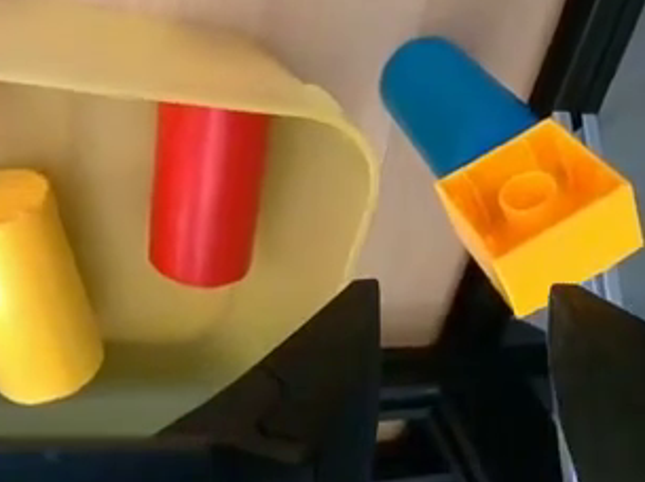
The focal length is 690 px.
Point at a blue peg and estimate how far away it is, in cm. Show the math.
Position in the image: (455, 104)
Edges: (405, 131), (485, 72)
Span in the image = sqrt((485 - 405)^2 + (131 - 72)^2) = 99 px
Physical span ≈ 2.7 cm
Depth = focal length * physical span / span in the image = 690 * 2.7 / 99 = 18.8 cm
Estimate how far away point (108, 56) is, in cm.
13.6
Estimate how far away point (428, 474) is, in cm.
29.4
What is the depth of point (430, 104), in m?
0.187
